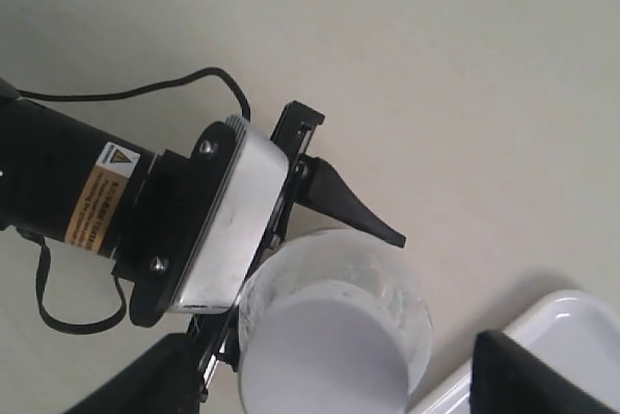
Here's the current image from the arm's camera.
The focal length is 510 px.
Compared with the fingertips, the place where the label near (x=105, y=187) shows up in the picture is higher.
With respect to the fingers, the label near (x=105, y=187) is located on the left.
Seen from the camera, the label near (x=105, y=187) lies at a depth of 23.8 cm.
